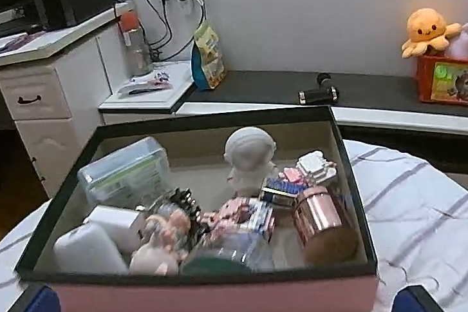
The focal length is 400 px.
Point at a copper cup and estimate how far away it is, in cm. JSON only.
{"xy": [329, 239], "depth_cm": 29.8}
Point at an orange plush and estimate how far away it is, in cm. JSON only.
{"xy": [425, 26], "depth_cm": 104.6}
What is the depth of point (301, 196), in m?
0.330
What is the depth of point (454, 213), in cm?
33.5
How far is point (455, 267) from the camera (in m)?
0.288
